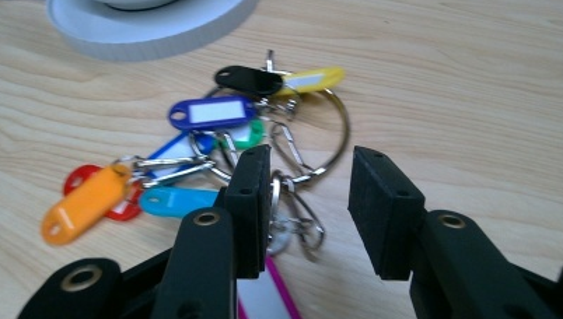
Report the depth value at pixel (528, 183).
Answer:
14.8 cm from the camera.
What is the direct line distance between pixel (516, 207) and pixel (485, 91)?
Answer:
Straight line: 7.7 cm.
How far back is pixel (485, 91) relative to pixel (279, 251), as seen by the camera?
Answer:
I'd say 4.8 cm.
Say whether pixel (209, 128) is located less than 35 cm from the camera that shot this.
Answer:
Yes.
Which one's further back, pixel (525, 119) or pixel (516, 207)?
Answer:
It's pixel (525, 119).
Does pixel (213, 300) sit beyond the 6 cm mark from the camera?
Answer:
No.
